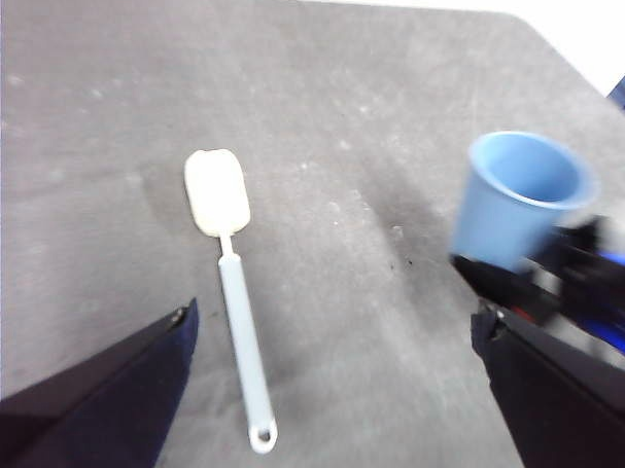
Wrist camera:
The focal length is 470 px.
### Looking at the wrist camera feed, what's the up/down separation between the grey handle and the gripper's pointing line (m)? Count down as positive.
0.197

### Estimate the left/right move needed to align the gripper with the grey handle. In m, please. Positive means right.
-0.057

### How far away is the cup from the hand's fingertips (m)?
0.316

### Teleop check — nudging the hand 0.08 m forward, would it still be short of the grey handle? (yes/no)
yes

